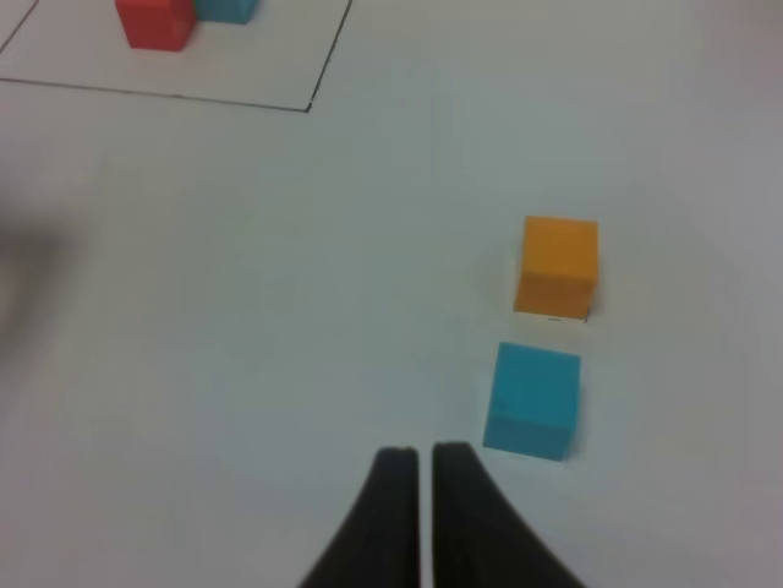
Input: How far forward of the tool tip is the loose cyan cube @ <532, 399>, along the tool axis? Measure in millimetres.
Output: 207
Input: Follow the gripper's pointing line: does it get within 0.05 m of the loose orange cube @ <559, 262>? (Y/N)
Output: N.
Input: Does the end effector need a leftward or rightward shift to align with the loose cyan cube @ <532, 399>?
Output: right
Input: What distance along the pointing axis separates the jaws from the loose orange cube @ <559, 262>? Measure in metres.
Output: 0.274
